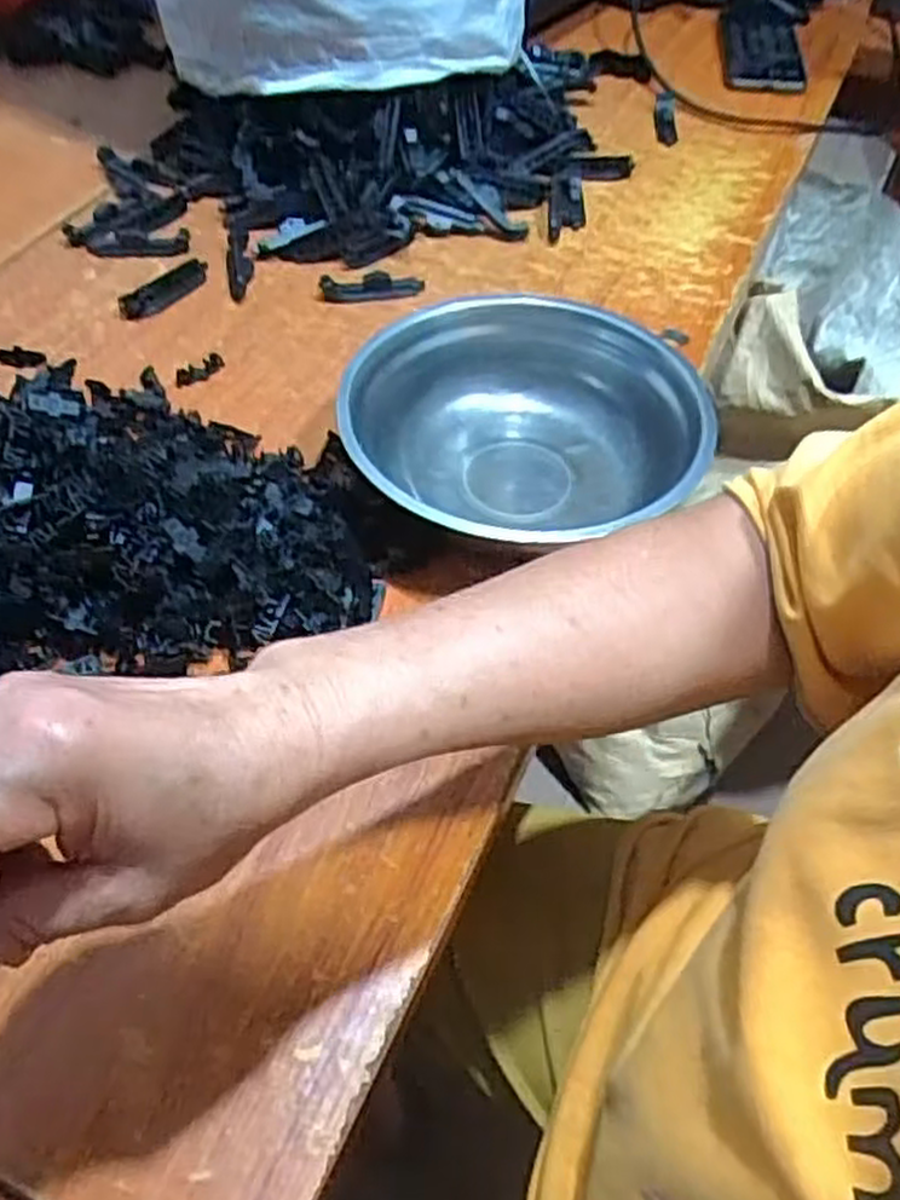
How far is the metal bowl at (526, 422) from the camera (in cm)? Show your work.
Edge pixels: (340, 385), (714, 459)
True size ≈ 22.3 cm
Size in pixels = √((714 − 340)² + (459 − 385)²) = 381 px
Focal length ≈ 920 px
Depth = focal length × true size / size in pixels = 920 × 22.3 / 381 = 53.8 cm
